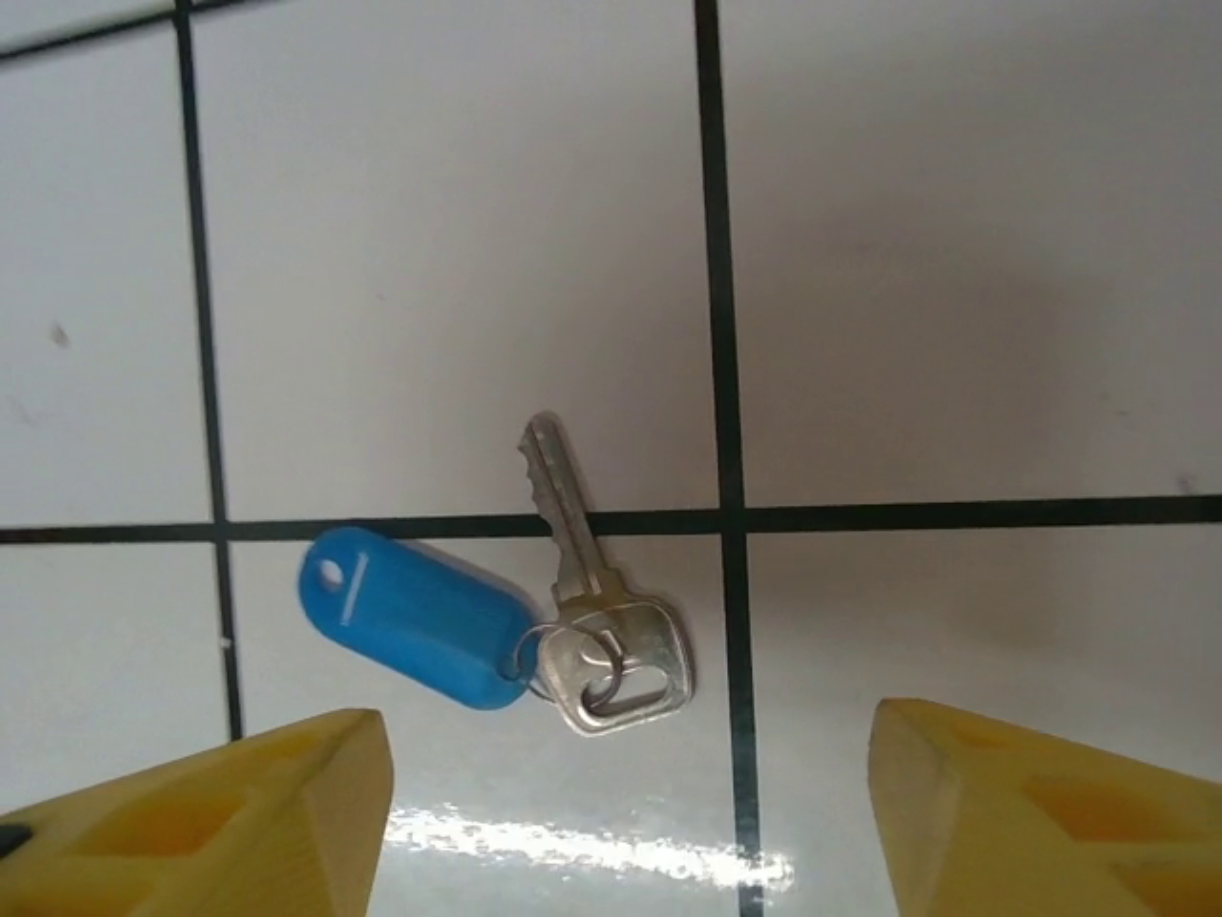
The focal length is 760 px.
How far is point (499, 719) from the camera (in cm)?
13.3
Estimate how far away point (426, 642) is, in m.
0.13
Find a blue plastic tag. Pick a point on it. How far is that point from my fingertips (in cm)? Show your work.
Where the fingertips would meet: at (627, 745), depth ≈ 9.3 cm
Blue plastic tag: at (379, 597), depth ≈ 13.5 cm
Ahead = object depth - fingertip depth = 13.5 - 9.3 = 4.2 cm
Right of the fingertips ≈ -4.4 cm
Down from the fingertips ≈ -1.1 cm
Straight-line distance = √(ahead² + right² + down²) = √(4.2² + (-4.4)² + (-1.1)²) = 6.2 cm
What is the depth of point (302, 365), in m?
0.14
